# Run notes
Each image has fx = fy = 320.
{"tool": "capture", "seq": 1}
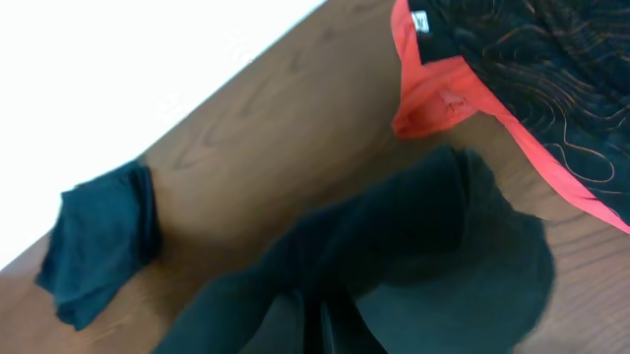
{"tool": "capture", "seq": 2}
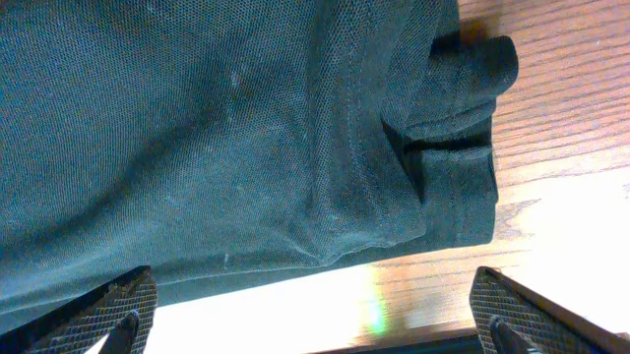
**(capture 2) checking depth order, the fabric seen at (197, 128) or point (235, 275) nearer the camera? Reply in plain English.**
Comparing the fabric seen at (197, 128) with point (235, 275), the nearer to the camera is the fabric seen at (197, 128).

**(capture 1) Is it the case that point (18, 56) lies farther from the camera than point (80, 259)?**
no

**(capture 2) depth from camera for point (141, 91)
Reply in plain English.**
The camera sees point (141, 91) at a depth of 123 mm.

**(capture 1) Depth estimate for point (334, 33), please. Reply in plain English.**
Seen from the camera, point (334, 33) lies at a depth of 625 mm.

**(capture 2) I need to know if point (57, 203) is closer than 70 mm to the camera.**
no

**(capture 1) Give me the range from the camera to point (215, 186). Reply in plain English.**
The distance between the lens and point (215, 186) is 658 mm.

